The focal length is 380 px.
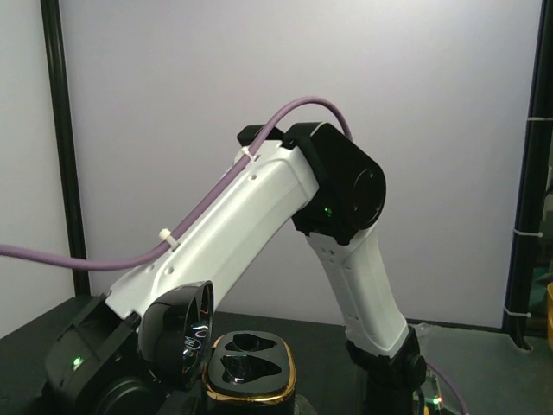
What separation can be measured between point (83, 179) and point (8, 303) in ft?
1.107

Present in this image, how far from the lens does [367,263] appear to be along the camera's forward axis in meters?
0.384

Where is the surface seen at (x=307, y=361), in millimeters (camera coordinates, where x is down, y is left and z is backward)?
(276, -54, -676)

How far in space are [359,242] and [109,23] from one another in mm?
807

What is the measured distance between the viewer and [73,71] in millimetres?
879

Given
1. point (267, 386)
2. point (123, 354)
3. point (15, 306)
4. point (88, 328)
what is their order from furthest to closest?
point (15, 306) > point (88, 328) > point (123, 354) > point (267, 386)

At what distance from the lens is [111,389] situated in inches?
7.95

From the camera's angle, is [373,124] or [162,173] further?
[162,173]

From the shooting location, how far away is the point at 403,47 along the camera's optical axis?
2.369 feet

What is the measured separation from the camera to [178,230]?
271mm

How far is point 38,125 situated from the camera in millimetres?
835

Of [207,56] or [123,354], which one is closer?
[123,354]

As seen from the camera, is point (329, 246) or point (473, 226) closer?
point (329, 246)

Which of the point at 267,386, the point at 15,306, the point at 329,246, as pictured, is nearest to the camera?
the point at 267,386

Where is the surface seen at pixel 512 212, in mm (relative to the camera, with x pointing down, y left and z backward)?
(9, -441, -737)

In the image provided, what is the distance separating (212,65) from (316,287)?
1.755ft

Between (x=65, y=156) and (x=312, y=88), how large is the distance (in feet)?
2.049

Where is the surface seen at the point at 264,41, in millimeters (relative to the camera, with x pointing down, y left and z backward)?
(-339, 25, -772)

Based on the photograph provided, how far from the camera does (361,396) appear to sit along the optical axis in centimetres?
58.6

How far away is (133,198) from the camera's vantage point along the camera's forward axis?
90.5cm

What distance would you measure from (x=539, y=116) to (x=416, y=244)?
305 mm

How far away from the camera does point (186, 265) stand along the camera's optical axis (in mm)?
244

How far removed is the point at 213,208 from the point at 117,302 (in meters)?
0.092
